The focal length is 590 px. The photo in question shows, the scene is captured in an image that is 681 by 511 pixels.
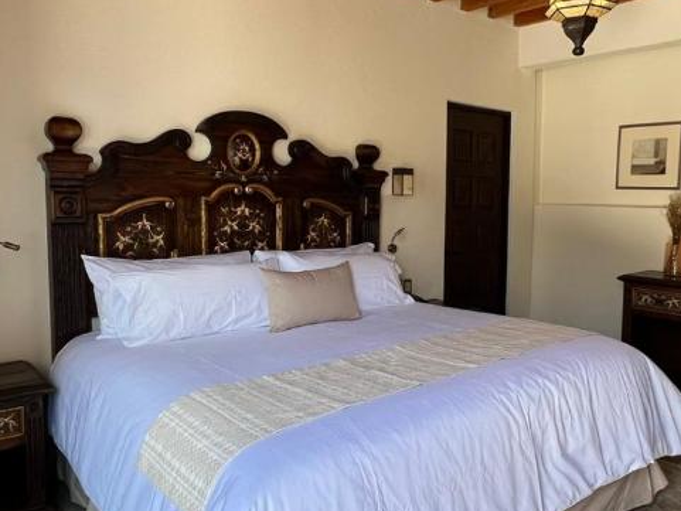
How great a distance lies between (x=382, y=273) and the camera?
3.42m

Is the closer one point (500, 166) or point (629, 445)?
point (629, 445)

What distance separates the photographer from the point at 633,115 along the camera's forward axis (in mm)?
4445

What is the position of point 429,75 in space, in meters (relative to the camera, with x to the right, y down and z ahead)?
(0.70, -1.37, 4.36)

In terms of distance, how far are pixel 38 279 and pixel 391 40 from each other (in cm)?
271

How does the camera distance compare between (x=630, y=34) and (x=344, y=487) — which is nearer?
(x=344, y=487)

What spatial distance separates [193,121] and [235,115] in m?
0.23

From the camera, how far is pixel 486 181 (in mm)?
4944

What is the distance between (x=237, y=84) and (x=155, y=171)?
73 cm

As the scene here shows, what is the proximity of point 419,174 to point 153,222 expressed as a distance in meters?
2.03

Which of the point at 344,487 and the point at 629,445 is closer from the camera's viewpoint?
the point at 344,487

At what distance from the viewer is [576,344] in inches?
96.5

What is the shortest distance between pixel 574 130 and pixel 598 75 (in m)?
0.49

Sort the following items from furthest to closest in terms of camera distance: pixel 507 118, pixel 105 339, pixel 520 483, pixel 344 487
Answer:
pixel 507 118
pixel 105 339
pixel 520 483
pixel 344 487

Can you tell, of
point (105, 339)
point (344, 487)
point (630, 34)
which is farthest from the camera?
point (630, 34)

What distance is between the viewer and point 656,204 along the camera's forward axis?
4.34 m

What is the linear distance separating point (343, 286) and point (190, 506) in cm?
166

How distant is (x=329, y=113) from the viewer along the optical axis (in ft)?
12.8

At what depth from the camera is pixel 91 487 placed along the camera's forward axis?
6.93 ft

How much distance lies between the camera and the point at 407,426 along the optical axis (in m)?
1.71

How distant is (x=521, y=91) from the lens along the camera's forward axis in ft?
16.4

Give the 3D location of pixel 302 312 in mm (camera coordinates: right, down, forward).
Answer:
(-167, 270, 2902)

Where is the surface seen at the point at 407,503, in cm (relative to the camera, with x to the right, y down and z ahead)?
(19, 67, 161)
